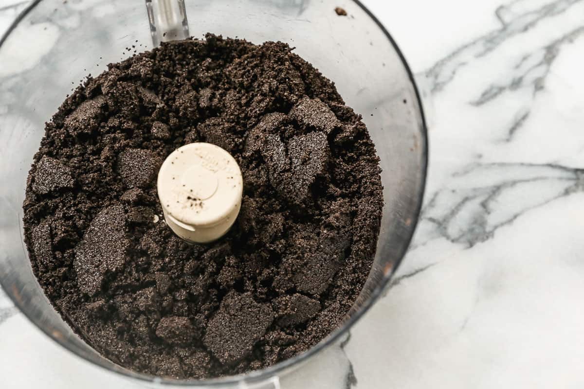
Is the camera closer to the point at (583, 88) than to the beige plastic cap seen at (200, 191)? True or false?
False
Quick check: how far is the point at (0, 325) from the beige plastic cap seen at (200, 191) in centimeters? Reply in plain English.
Between the point at (0, 325) and the beige plastic cap seen at (200, 191), the distance is 14.9 cm.
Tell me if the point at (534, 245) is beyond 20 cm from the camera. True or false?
True
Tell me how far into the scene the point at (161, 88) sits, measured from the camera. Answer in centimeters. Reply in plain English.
Looking through the camera, the point at (161, 88) is about 44.4 cm away.
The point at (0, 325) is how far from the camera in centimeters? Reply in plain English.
Judging by eye, the point at (0, 325) is 47.4 cm from the camera.
